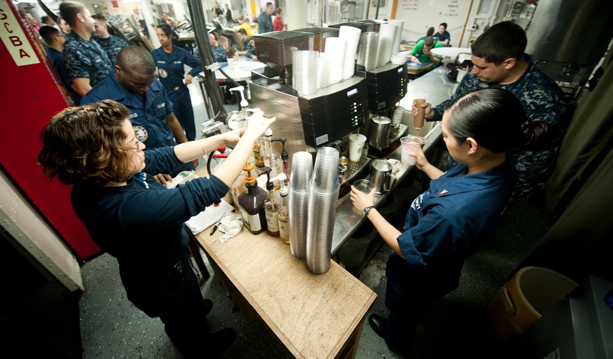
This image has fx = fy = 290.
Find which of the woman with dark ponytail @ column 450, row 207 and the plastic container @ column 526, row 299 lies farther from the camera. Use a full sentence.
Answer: Of the woman with dark ponytail @ column 450, row 207 and the plastic container @ column 526, row 299, the one farther from the camera is the plastic container.
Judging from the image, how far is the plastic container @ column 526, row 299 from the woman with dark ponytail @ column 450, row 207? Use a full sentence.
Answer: Between the plastic container @ column 526, row 299 and the woman with dark ponytail @ column 450, row 207, the distance is 123 centimetres.
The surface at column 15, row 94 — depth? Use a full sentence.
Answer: The range from the camera to the surface at column 15, row 94 is 182 centimetres.
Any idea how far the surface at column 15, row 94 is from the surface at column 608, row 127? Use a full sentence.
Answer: From the surface at column 15, row 94 to the surface at column 608, row 127 it is 407 centimetres.
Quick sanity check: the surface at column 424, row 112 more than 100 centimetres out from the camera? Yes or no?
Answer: Yes.
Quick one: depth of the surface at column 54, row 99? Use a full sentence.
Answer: Looking through the camera, the surface at column 54, row 99 is about 196 centimetres away.
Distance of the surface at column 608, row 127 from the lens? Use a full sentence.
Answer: The image puts the surface at column 608, row 127 at a depth of 212 centimetres.
